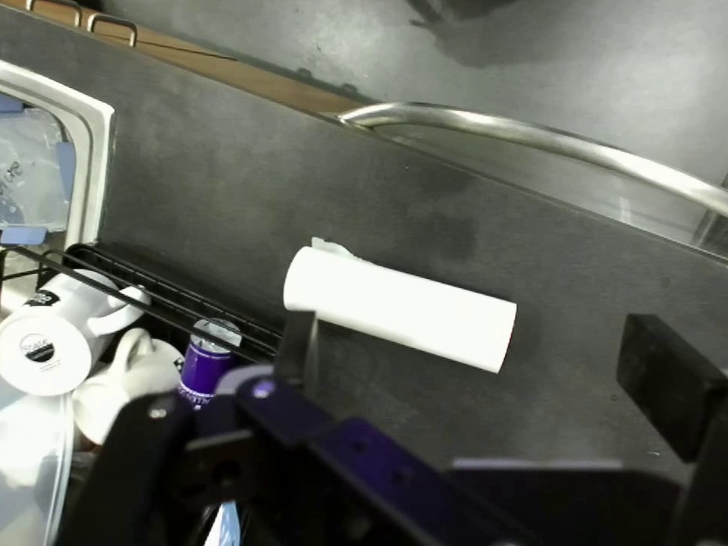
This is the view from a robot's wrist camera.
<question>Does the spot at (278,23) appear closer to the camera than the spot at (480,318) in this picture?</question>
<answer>No.</answer>
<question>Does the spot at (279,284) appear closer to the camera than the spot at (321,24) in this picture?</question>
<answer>Yes.</answer>
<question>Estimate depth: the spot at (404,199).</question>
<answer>Approx. 53.4cm.</answer>
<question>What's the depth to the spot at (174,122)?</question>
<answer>Approx. 58.2cm.</answer>
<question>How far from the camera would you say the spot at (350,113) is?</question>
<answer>Approx. 60.0cm.</answer>
